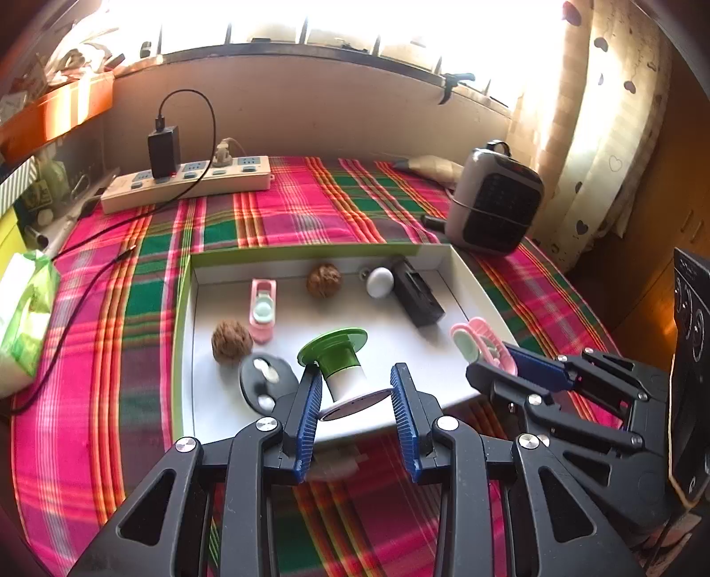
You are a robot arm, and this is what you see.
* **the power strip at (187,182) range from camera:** 274 millimetres.
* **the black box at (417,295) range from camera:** 220 millimetres.
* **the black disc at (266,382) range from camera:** 148 millimetres.
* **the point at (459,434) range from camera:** 70 millimetres.
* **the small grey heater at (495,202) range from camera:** 271 millimetres.
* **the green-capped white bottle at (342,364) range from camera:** 109 millimetres.
